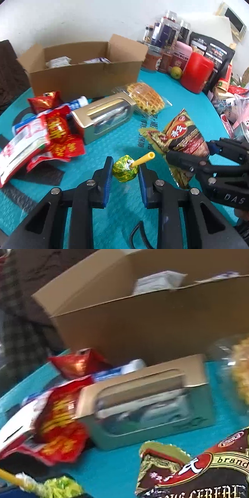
Between the open cardboard box seen at x=176, y=309 and the surface at x=8, y=434, the distance is two hundred one millimetres.
Between the surface at x=36, y=469 and the surface at x=217, y=375, the distance is one hundred ninety-three millimetres.
Between the surface at x=77, y=497 and the surface at x=173, y=436, the distance is one hundred millimetres.
Between the surface at x=76, y=495 and the surface at x=39, y=324, the distance is seven hundred forty-eight millimetres.
From the camera, the surface at x=173, y=436 is more distant than the surface at x=76, y=495 by seventy millimetres.
The distance from the camera to the surface at x=39, y=324 minus the distance to the open cardboard box seen at x=176, y=309 comes out to five hundred seventy-seven millimetres.
From the viewpoint of this photo, the surface at x=77, y=497 is one hundred thirty-three millimetres away.
From the lens, the surface at x=36, y=469 is about two hundred forty-eight millimetres away.
